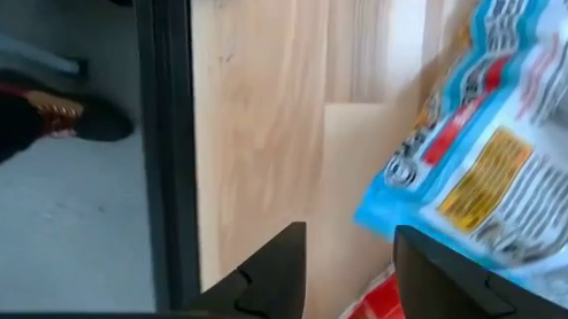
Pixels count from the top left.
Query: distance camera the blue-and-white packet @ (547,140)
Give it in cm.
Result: About 11.4 centimeters
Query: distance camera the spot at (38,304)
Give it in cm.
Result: About 93.7 centimeters
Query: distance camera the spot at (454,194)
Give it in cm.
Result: About 11.6 centimeters
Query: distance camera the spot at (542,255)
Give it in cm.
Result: About 11.1 centimeters
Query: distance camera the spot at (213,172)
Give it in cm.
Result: About 16.3 centimeters
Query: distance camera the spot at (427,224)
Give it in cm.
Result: About 11.8 centimeters
